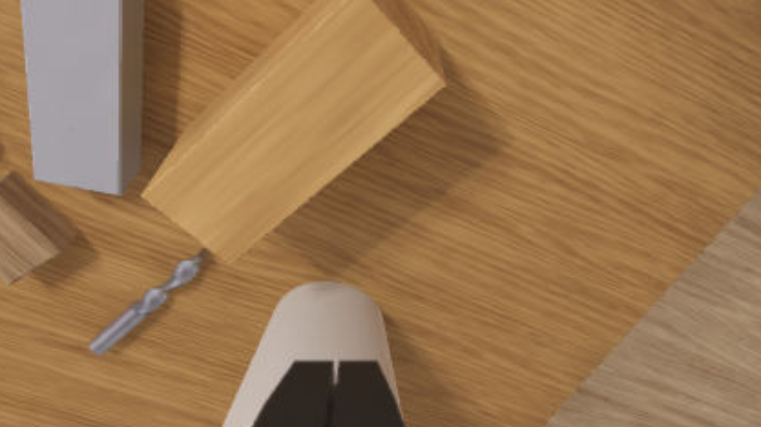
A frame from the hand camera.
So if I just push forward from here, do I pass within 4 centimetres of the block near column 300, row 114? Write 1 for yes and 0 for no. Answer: 1
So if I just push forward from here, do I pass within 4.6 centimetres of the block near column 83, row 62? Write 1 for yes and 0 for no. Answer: 0
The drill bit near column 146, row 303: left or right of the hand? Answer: left
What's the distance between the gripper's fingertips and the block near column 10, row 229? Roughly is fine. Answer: around 0.24 metres
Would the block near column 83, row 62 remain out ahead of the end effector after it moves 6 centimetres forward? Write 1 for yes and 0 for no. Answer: 1
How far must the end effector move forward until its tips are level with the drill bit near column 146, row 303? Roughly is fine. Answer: around 0.18 metres
